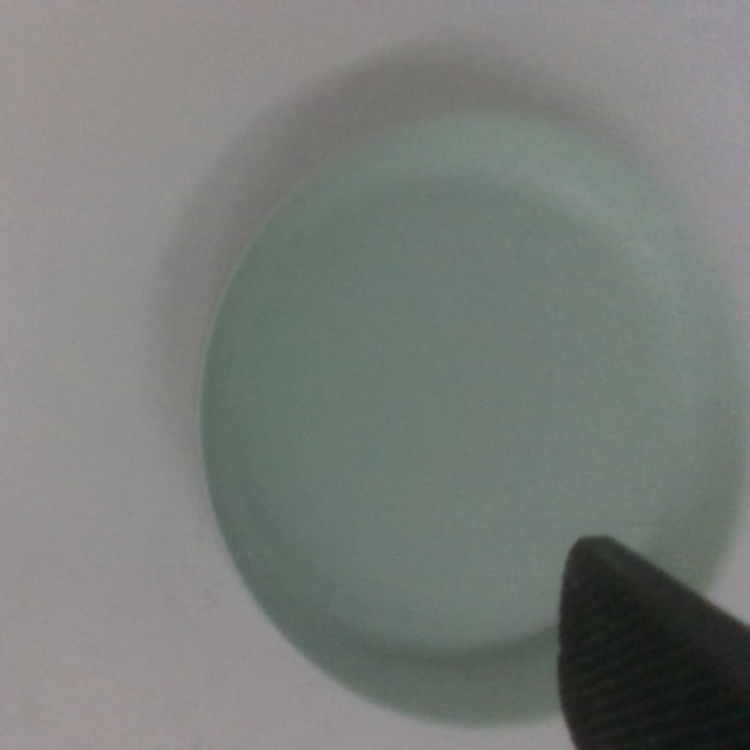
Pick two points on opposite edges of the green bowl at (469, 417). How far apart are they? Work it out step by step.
True size ≈ 19.5 cm
Opposite edges: (250, 589), (689, 234)
Size in pixels = sqrt((689 - 250)^2 + (589 - 234)^2) = 565 px
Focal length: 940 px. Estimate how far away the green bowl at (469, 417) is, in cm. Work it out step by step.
Depth = focal length * true size / size in pixels = 940 * 19.5 / 565 = 32.4 cm
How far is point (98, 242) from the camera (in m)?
0.293
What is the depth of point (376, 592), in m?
0.302
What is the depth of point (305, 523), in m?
0.298
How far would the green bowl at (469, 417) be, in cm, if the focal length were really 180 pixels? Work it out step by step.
Depth = focal length * true size / size in pixels = 180 * 19.5 / 565 = 6.2 cm
